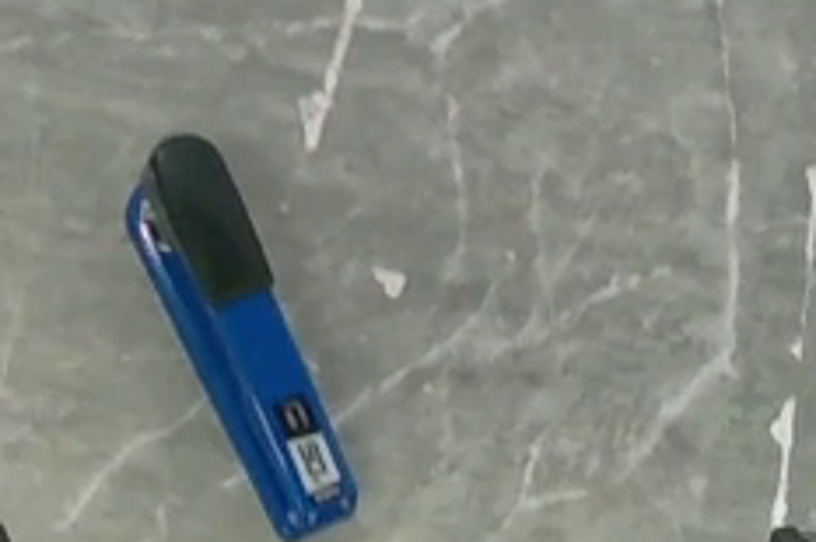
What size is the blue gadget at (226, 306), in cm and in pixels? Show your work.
Physical size ≈ 15.0 cm
Opposite edges: (154, 149), (329, 526)
Size in the image = √((329 - 154)² + (526 - 149)²) = 416 px
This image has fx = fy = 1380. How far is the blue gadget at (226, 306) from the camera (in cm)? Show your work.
Distance from the camera = focal length · physical size / size in the image = 1380 · 15.0 / 416 = 49.8 cm
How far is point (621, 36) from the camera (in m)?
0.619
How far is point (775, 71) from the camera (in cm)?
63.4
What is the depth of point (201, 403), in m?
0.525
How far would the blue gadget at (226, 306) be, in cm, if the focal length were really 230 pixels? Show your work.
Distance from the camera = focal length · physical size / size in the image = 230 · 15.0 / 416 = 8.3 cm
